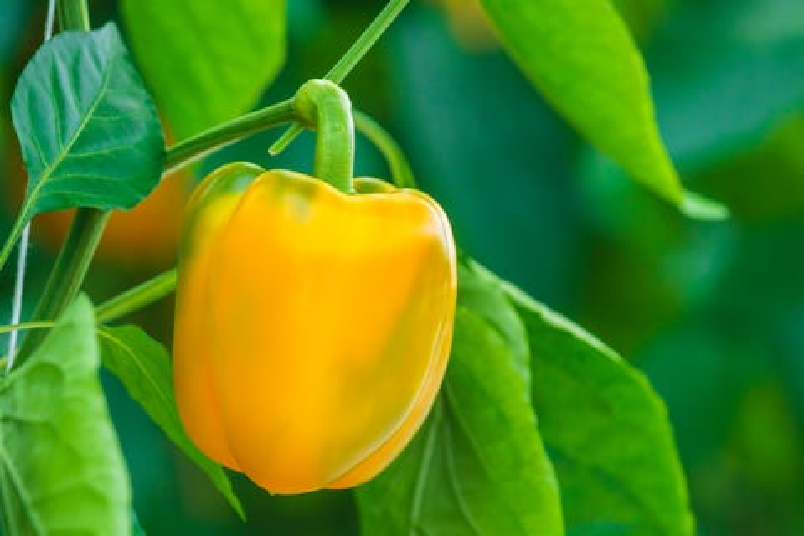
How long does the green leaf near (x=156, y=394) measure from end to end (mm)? 69 mm
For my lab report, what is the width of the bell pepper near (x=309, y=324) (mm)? 77 mm
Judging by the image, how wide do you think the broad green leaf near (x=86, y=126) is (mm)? 41 mm
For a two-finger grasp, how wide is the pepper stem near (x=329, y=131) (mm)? 11 mm
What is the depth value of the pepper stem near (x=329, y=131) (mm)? 761 mm
